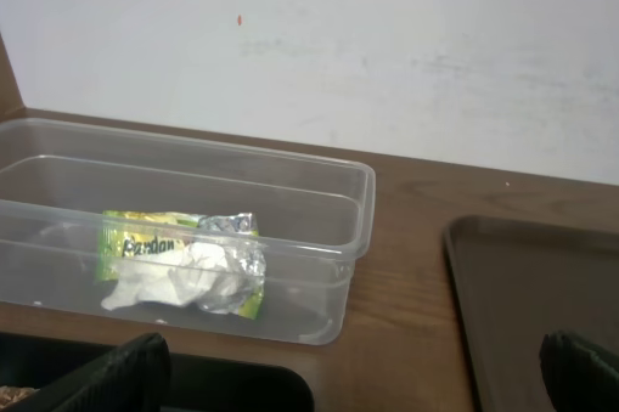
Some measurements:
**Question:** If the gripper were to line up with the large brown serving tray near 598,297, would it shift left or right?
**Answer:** Confirmed: right.

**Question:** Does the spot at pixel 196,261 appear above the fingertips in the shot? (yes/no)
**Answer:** Yes.

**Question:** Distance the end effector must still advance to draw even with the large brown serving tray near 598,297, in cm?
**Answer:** Around 23.5 cm to go.

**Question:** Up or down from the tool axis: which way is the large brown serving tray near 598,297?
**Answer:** You'd move down.

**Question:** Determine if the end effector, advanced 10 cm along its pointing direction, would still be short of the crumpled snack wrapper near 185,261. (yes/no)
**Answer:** yes

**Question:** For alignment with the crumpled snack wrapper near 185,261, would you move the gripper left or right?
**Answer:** Left for the crumpled snack wrapper near 185,261.

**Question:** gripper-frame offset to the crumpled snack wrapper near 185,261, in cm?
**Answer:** Move the gripper 11.0 cm to the left, 6.6 cm down and 14.1 cm forward.

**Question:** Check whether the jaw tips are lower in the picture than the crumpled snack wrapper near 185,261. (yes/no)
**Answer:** Yes.

